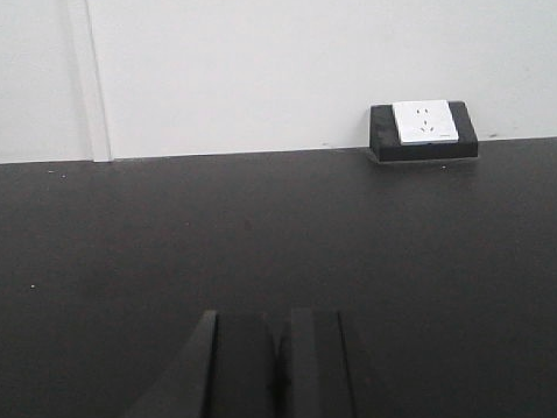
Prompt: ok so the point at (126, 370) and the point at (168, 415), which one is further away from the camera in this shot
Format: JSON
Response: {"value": "point at (126, 370)"}

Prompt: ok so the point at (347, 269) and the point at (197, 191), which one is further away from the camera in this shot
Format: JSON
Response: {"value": "point at (197, 191)"}

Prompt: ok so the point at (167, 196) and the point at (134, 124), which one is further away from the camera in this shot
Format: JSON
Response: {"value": "point at (134, 124)"}

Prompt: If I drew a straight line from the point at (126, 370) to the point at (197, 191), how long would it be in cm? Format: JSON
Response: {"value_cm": 37.1}

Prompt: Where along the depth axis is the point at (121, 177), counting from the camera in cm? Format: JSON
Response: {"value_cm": 81.2}

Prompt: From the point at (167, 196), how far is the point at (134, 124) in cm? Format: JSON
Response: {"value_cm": 20.8}

